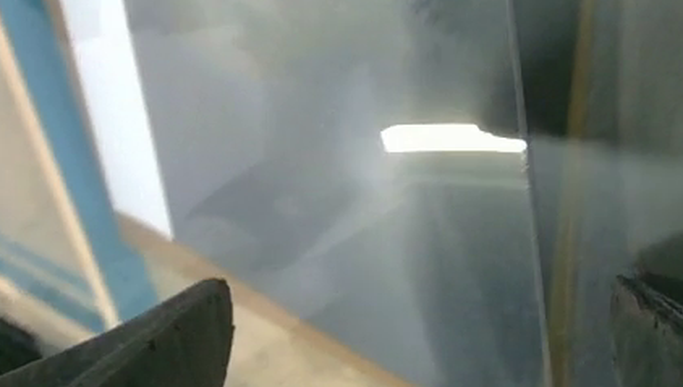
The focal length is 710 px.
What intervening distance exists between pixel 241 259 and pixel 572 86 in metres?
0.162

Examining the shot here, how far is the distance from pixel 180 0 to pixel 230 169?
5.7 cm

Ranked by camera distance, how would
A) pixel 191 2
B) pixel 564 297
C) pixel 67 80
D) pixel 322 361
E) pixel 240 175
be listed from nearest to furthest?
pixel 564 297 < pixel 191 2 < pixel 240 175 < pixel 322 361 < pixel 67 80

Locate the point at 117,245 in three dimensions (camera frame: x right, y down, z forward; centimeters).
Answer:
(-9.8, 2.3, 32.6)

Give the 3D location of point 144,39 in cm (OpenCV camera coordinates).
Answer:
(-6.5, -5.1, 24.3)

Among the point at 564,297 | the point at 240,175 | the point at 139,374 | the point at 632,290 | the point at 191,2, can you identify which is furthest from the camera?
the point at 240,175

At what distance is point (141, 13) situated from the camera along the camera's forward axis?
0.237m

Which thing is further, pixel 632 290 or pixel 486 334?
pixel 486 334

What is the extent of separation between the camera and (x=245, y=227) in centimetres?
25.5

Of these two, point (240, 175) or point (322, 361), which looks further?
point (322, 361)

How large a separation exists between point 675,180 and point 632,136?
0.012 metres

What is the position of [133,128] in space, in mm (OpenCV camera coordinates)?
(-79, -25, 280)

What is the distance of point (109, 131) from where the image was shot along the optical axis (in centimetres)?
29.7

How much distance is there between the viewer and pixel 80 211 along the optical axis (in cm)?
31.1

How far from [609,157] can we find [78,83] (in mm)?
220

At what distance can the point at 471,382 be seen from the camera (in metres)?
0.205

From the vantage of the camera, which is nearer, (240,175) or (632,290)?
(632,290)

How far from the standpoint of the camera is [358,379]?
0.249 m

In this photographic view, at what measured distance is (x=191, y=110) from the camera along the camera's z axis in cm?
24.4

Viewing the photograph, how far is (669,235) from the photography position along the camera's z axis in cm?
13.6

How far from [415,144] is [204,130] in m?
0.093

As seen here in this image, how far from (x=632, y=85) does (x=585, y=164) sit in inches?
0.85

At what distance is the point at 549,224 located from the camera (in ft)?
0.516
